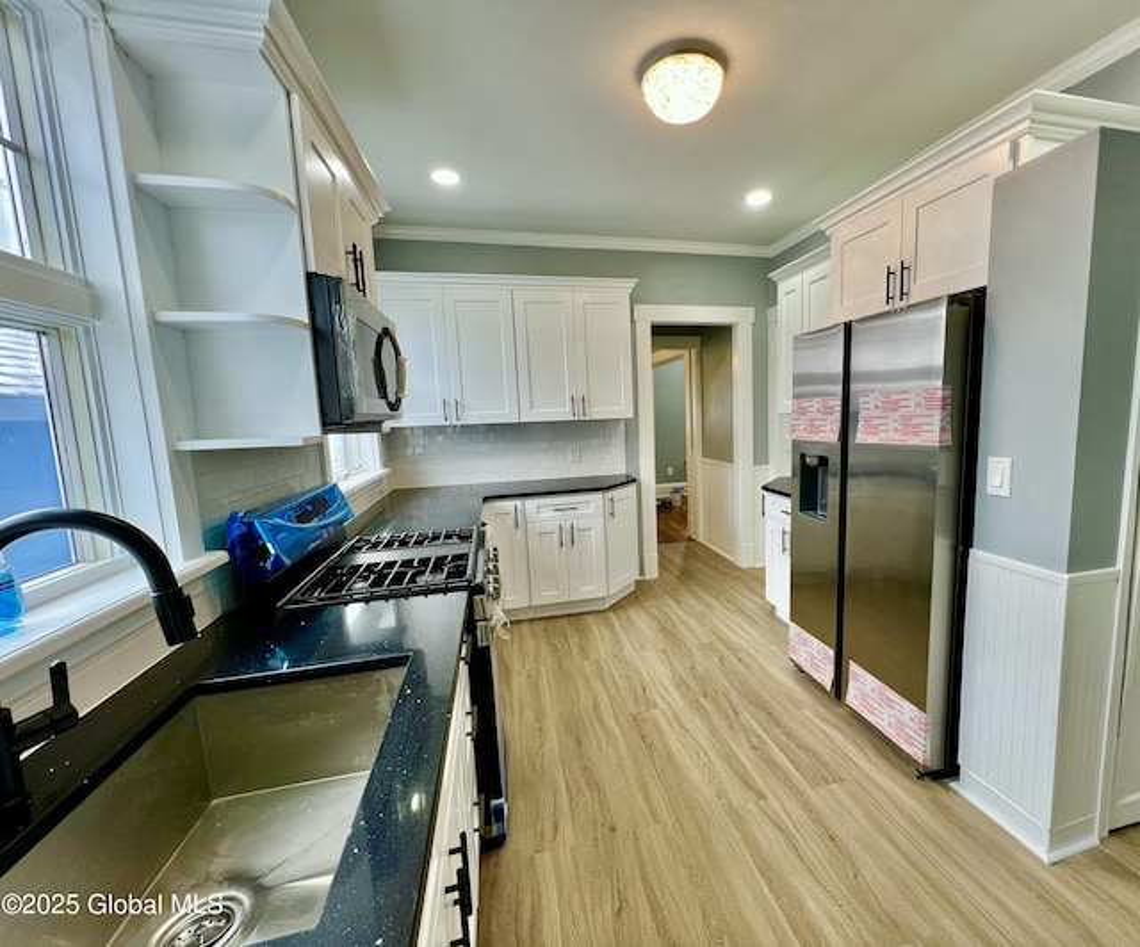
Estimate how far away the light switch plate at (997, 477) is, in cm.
147.1
